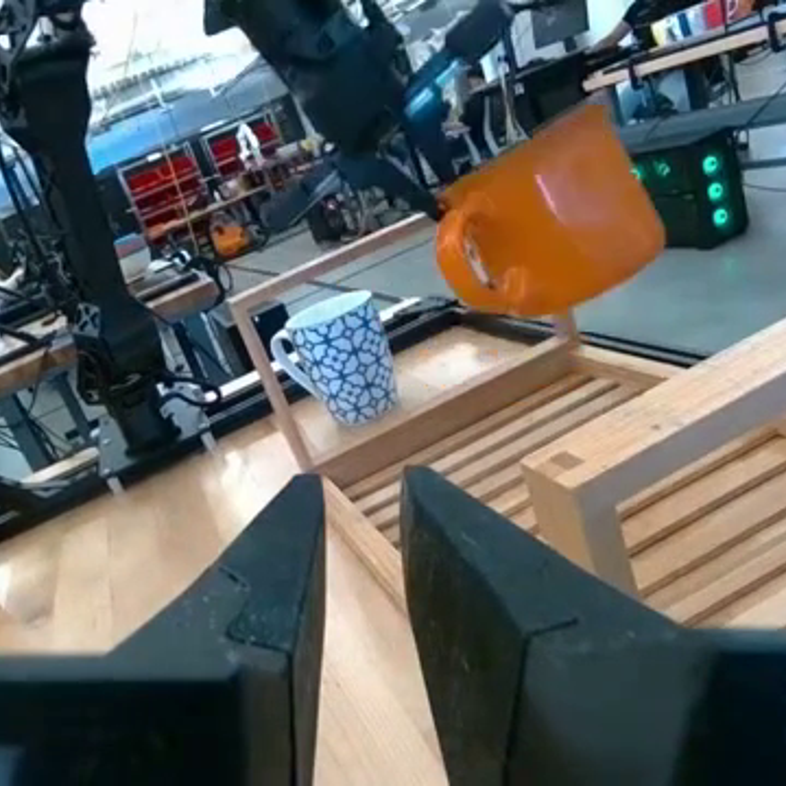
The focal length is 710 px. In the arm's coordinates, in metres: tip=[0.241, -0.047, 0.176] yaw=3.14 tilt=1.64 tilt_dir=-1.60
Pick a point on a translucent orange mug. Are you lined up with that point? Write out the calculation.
Translucent orange mug: at (553, 212)
Spot straight below the gripper: below the image
Offset right in the image ≈ 0.141 m
Offset up in the image ≈ 0.312 m
Image right, in the arm's axes = (cos(yaw), sin(yaw)) = (cos(3.14), sin(3.14)) = (-1.000, 0.002)
Image up, in the arm's axes = (-sin(yaw), cos(yaw)) = (-0.002, -1.000)
Move = offset right × image right + offset up × image up = 0.141 × (-1.000, 0.002) + 0.312 × (-0.002, -1.000) = (-0.142, -0.312) m
Target = tip + move = (0.241, -0.047) + (-0.142, -0.312) = (0.099, -0.359) m
Length of the move = √((-0.142)² + (-0.312)²) = 0.343 m
Lined up (within 0.02 m)? 0.343 ≥ 0.02, so no
